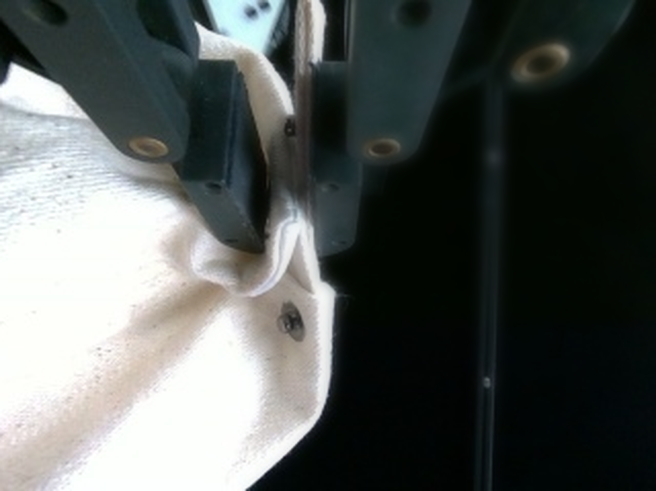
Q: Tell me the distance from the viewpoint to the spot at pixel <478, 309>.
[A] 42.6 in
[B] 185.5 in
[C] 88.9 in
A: A
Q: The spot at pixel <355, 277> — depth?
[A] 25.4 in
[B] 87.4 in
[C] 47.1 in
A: C
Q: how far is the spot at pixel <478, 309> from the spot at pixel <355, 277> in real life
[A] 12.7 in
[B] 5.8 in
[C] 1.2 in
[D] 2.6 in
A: A
